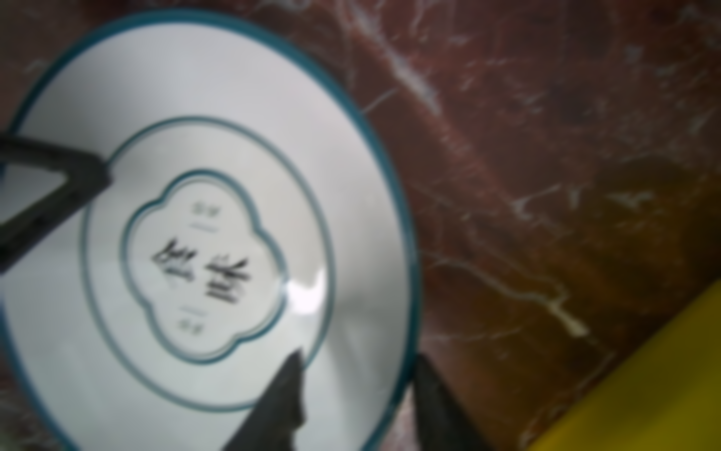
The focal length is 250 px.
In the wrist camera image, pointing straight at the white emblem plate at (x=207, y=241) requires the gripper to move up.
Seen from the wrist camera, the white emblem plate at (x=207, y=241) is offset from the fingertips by 7 centimeters left.
